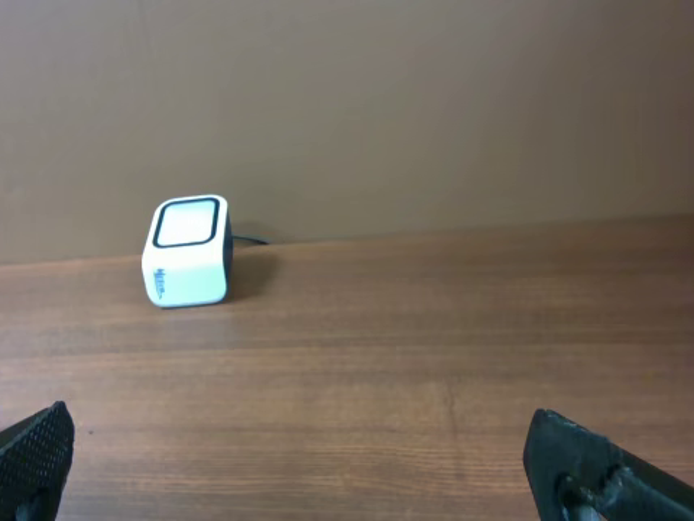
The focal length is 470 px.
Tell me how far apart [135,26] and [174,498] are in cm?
49.7

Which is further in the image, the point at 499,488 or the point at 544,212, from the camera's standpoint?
the point at 544,212

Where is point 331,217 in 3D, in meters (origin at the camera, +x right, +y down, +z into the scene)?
(-0.022, -0.056, 0.622)

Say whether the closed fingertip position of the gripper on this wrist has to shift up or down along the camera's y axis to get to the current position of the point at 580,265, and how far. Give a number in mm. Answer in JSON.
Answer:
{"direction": "up", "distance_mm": 29}

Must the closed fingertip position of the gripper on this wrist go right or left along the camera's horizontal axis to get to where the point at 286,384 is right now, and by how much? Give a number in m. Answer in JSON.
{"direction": "left", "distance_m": 0.040}

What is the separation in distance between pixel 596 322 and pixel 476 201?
0.227 meters

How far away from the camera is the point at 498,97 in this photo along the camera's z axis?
21.96 inches

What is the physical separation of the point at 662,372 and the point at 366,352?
8.75 inches

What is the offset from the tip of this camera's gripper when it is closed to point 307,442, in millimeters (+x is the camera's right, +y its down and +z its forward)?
(-19, 93, 233)

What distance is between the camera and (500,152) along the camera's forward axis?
1.923 feet

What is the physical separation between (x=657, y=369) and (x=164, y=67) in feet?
1.869

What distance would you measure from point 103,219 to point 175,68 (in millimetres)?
233

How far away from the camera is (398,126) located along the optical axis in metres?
0.571

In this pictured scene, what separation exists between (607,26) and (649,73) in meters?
0.073

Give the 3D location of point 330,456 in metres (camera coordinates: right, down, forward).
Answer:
(-0.012, 0.132, 0.315)

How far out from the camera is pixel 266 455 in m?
0.318

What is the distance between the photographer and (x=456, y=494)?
0.943 feet

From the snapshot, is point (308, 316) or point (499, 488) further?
point (308, 316)

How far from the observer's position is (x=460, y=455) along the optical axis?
0.313 metres

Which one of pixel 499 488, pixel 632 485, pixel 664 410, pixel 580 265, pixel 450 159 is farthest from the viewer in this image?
pixel 450 159

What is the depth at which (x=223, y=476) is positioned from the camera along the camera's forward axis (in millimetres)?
304

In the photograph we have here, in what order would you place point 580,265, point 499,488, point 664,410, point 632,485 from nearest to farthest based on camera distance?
point 632,485, point 499,488, point 664,410, point 580,265

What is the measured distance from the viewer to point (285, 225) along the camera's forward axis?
62.6 centimetres

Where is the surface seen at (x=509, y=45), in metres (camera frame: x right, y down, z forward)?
(0.177, -0.237, 0.533)

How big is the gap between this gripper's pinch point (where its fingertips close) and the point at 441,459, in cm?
24.5

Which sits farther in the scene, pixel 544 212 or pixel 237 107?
pixel 544 212

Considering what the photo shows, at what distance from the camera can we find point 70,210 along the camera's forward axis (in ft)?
2.013
